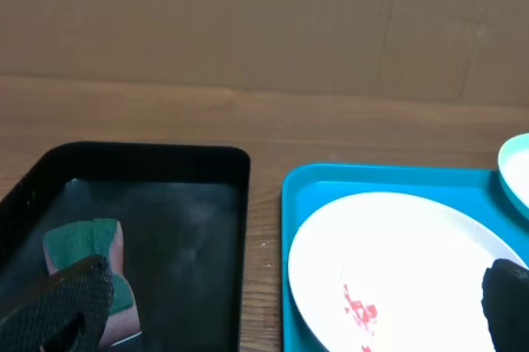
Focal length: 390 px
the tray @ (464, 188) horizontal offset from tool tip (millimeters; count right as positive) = 180
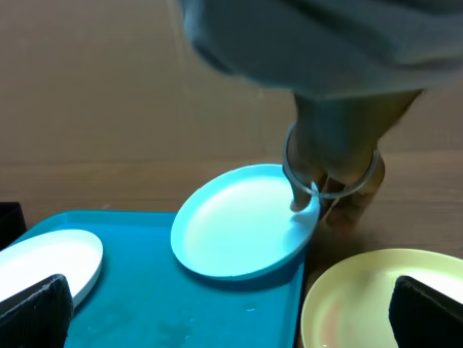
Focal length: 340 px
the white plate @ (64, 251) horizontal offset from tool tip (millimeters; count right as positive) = -221
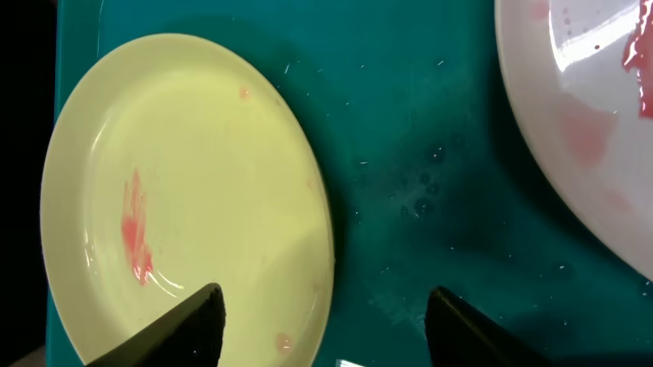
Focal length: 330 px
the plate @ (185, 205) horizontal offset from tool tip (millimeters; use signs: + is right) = -72
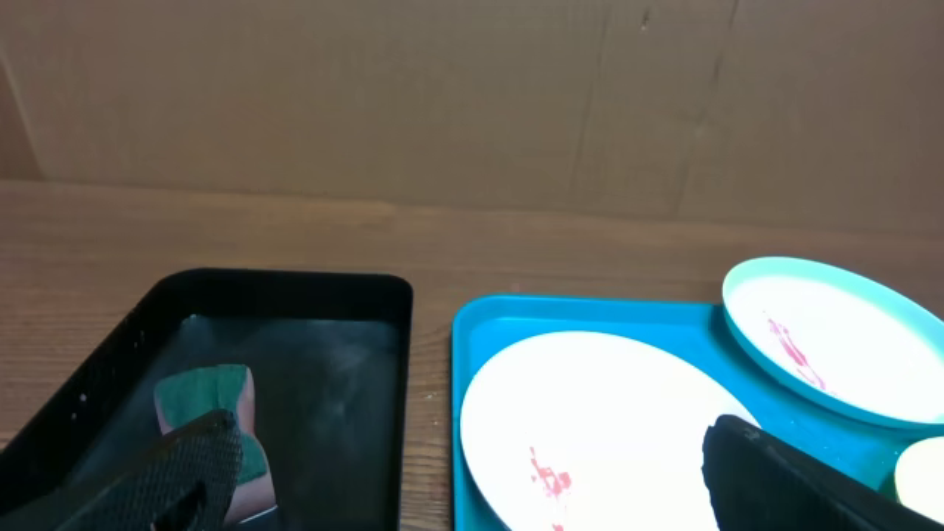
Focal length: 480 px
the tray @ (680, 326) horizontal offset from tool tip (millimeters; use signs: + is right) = 180
